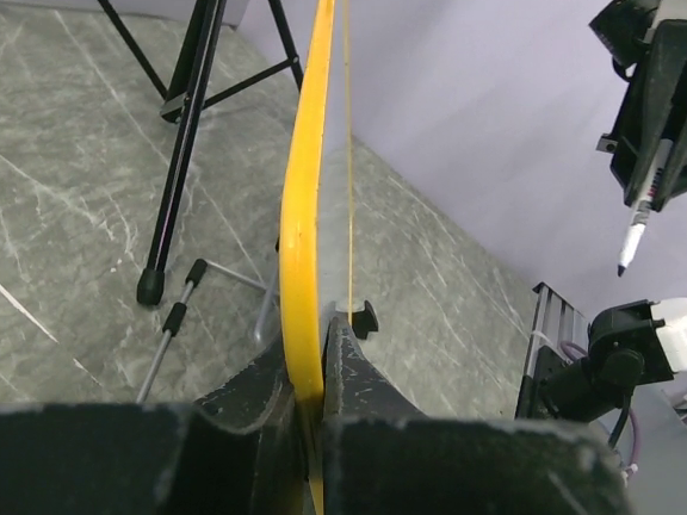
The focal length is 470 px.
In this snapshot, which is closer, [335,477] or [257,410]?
[335,477]

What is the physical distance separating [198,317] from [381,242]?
0.291m

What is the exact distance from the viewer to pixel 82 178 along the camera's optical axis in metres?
0.396

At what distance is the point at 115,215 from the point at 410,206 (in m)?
0.445

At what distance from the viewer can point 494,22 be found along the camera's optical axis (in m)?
0.684

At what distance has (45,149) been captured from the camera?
39.5cm

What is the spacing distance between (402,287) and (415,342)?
0.260ft

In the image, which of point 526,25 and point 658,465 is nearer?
point 658,465

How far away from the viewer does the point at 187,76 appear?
1.492ft

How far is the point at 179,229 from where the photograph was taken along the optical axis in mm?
418

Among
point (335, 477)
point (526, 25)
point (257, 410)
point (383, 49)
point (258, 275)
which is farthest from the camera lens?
point (383, 49)

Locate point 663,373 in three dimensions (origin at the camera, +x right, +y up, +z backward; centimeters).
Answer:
(31.4, -11.4, -45.1)

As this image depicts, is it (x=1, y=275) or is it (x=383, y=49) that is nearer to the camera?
(x=1, y=275)

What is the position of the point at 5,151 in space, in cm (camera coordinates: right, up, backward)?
(-27.1, 8.4, -37.0)

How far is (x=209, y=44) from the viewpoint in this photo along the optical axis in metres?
0.368

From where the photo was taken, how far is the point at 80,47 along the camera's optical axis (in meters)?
0.528

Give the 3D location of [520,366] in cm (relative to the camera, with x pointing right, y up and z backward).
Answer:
(22.0, -13.6, -57.5)

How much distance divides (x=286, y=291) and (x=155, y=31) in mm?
709

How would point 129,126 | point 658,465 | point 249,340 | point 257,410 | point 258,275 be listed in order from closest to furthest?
point 257,410
point 249,340
point 258,275
point 129,126
point 658,465

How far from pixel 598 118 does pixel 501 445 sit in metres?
0.761

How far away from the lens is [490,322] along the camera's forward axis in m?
0.609

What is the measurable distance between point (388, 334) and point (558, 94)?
0.462m

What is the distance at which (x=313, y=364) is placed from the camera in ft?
0.283
